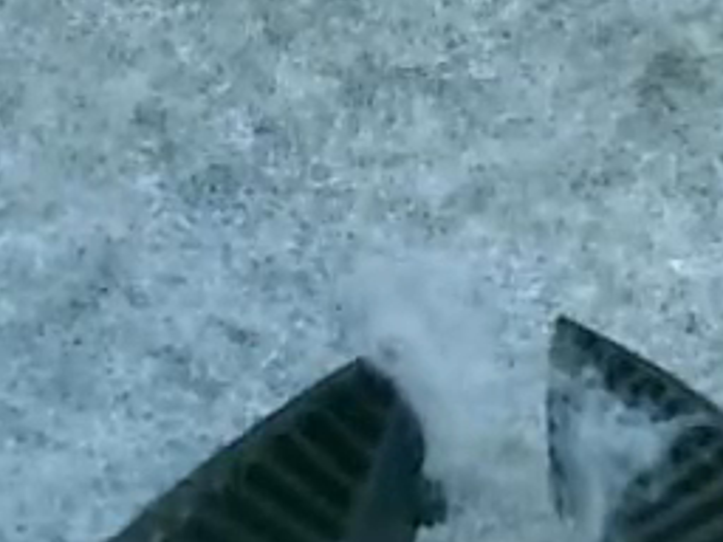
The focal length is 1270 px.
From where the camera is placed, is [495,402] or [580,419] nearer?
[580,419]

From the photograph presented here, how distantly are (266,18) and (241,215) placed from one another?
22 mm

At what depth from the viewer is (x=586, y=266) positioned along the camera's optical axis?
13.3 centimetres

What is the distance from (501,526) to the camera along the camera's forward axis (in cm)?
13.4

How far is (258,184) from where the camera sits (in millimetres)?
138

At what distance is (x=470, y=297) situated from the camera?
135mm

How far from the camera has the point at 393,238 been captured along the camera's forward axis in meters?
0.14

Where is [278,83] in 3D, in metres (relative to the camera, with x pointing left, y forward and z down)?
(0.009, 0.138, -0.020)

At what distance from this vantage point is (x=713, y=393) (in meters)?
0.13

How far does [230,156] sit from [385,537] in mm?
46

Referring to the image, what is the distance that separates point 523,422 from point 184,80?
0.169 feet

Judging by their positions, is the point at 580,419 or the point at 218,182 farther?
the point at 218,182

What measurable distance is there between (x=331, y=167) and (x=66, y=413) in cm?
3.8

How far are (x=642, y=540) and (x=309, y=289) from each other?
0.168 feet

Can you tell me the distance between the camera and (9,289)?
5.58 inches

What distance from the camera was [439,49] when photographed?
0.14 meters

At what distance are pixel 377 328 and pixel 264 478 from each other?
3.2 cm

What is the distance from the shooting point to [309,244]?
5.40 inches

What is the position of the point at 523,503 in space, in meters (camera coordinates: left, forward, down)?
(-0.017, 0.134, 0.024)

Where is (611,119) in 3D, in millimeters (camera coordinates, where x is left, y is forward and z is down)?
(-26, 132, -16)
